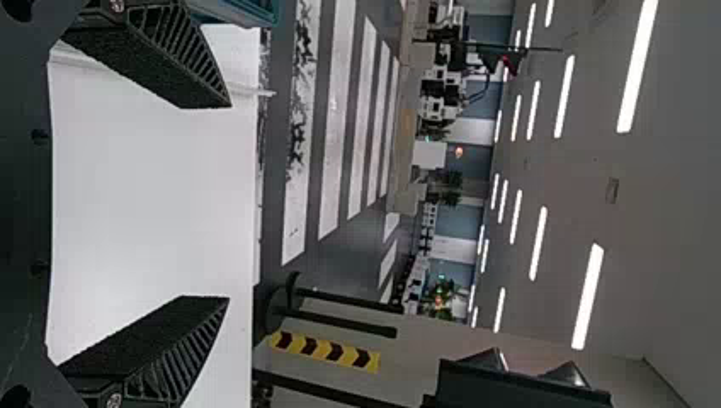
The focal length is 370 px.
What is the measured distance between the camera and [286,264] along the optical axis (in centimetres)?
275.9

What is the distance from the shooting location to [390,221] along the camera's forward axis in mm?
7513

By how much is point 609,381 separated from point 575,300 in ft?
6.342

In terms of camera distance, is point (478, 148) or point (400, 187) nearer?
point (400, 187)

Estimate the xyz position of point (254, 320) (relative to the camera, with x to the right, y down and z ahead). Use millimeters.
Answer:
(-686, 764, 2373)

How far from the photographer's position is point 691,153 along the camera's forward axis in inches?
100.52

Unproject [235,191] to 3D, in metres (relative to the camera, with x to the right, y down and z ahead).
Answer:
(-0.217, -0.019, 0.639)

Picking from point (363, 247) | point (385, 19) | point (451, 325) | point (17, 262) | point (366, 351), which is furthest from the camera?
point (363, 247)

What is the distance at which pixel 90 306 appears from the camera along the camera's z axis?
39.9cm

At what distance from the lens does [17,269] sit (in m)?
0.120

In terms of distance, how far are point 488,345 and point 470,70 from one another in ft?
31.237

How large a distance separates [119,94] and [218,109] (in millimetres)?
172

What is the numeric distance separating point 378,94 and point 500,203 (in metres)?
7.103

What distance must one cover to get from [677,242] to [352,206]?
296.7cm

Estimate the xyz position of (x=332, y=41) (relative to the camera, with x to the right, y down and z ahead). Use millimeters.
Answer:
(-235, -1343, 3070)

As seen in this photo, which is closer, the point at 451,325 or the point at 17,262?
the point at 17,262

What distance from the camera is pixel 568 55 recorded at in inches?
228.10

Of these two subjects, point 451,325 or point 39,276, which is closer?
point 39,276

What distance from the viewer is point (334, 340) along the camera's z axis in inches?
105.70

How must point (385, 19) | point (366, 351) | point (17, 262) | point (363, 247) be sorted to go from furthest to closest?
point (363, 247) > point (385, 19) > point (366, 351) > point (17, 262)

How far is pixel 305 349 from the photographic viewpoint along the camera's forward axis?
8.288 feet

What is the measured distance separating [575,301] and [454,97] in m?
6.443

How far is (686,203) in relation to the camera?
2.532m
